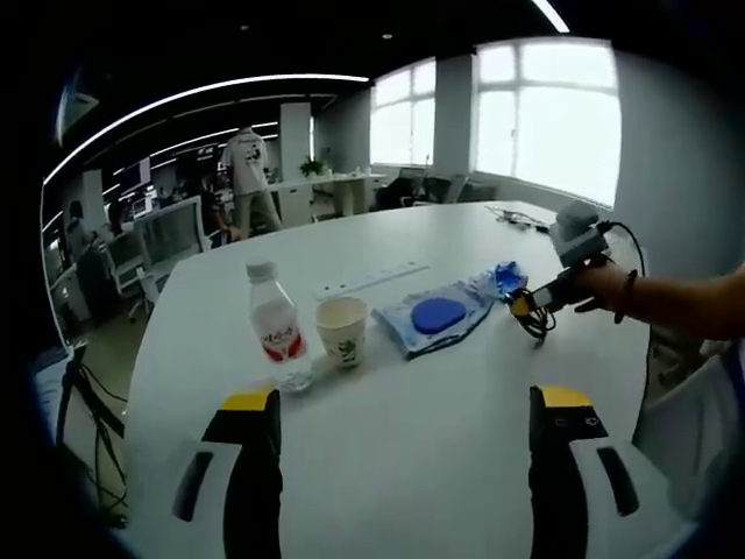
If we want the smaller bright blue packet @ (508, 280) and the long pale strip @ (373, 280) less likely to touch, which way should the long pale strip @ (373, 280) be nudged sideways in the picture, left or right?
Left
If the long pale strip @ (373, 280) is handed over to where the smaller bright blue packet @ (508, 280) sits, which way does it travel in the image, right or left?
Right
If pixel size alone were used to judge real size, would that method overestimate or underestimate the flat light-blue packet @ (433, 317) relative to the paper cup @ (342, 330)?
Underestimate
